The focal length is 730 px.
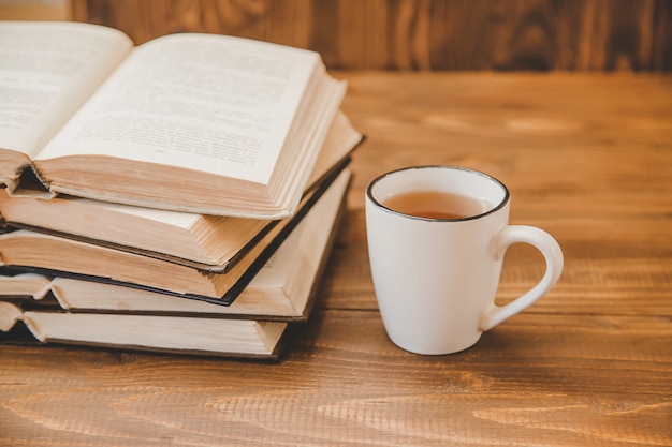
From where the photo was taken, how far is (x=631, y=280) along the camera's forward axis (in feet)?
2.19

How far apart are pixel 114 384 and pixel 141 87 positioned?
0.25m

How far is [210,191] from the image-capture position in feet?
1.74

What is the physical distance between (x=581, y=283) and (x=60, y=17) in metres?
1.15

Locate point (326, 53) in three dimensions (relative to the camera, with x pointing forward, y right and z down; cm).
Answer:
(136, -2, -32)

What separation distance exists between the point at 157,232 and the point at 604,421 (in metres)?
0.34

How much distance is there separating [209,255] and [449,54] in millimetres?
947

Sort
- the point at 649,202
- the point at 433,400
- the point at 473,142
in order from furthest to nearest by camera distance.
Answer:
1. the point at 473,142
2. the point at 649,202
3. the point at 433,400

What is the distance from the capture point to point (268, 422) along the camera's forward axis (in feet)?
1.67

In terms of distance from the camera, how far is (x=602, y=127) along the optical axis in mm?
1038

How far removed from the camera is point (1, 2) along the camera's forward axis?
1427 millimetres

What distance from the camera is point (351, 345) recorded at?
59cm

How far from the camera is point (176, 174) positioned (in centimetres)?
53

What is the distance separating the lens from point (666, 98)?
3.76 feet

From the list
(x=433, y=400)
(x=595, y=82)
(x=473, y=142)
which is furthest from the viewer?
(x=595, y=82)

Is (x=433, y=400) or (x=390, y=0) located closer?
(x=433, y=400)

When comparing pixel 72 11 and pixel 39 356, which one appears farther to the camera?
pixel 72 11

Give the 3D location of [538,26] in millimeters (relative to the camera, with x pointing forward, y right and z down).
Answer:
(1323, 364, -356)

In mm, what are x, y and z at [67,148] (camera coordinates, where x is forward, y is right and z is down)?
(547, -200, -56)

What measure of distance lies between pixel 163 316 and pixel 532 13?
3.26 feet

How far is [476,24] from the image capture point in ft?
4.34

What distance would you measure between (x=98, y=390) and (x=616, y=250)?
0.49 metres

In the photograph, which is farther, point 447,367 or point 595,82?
point 595,82
